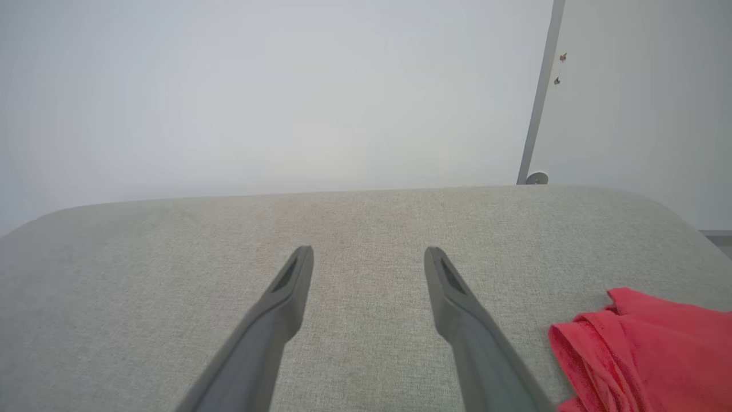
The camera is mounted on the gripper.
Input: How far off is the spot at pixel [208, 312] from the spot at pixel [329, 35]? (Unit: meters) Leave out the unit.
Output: 0.438
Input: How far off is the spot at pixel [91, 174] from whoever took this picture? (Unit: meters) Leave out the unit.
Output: 0.653
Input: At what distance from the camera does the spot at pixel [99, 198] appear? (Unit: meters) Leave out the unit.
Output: 0.690
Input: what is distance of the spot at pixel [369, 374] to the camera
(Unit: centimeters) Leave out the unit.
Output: 19.4
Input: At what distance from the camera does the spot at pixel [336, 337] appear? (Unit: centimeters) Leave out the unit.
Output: 21.7
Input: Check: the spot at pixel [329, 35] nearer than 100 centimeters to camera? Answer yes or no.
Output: yes
